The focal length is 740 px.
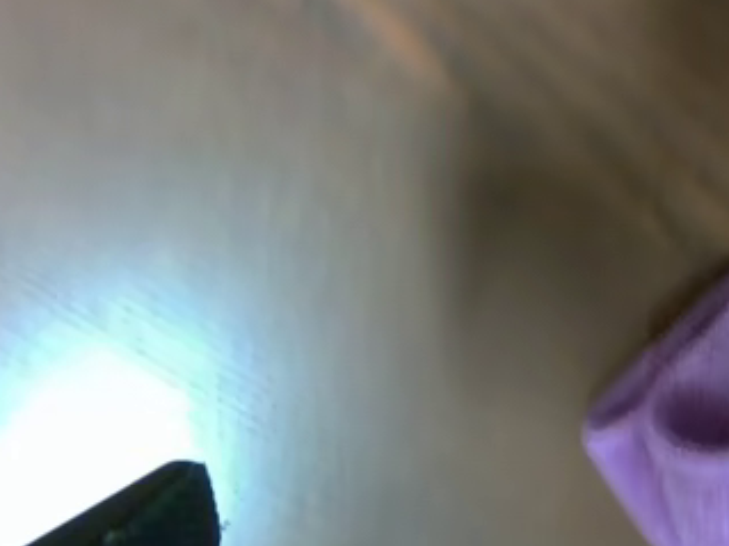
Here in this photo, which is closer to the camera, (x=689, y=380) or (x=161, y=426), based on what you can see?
(x=689, y=380)

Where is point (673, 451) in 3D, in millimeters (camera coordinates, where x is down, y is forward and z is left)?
(46, 181, -78)

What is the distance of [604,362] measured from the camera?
0.725ft

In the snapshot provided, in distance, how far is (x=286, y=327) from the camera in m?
0.221

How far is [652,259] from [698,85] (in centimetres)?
5.6

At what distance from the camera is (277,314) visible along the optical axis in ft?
0.725

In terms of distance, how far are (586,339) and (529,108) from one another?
72 millimetres

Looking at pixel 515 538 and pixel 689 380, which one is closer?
pixel 689 380

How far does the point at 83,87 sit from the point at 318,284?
83 mm

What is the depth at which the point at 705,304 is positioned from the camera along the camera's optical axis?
21.8 centimetres

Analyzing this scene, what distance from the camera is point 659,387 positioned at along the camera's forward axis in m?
0.201

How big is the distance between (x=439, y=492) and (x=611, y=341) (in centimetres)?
6.9

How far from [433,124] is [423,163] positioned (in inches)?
0.46

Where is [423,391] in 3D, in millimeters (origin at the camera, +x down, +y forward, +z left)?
(35, 222, -18)

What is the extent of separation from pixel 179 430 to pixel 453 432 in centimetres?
7.8

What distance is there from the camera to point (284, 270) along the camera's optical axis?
8.67 inches

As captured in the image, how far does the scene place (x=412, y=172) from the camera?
0.218 m

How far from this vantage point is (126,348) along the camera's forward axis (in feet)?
0.728

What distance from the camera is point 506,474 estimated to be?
0.733ft

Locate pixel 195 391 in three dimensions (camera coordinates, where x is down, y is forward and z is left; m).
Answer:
(0.033, 0.223, 0.046)

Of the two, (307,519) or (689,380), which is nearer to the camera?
(689,380)
